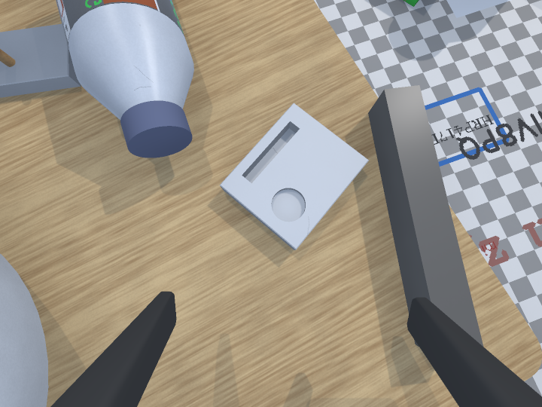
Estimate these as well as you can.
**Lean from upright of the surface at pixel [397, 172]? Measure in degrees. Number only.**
0

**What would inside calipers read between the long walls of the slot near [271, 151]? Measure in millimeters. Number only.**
7

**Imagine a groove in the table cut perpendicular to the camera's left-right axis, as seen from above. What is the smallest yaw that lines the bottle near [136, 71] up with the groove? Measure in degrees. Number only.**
19

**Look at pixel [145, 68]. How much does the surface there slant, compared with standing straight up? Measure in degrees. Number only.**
53

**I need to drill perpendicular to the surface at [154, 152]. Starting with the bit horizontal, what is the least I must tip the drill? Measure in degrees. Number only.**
0

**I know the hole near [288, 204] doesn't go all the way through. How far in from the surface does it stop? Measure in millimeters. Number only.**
3

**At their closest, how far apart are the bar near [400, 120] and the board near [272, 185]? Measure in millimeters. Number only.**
10

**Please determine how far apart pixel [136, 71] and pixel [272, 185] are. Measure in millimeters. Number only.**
80

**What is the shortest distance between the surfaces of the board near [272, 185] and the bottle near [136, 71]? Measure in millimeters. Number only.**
25

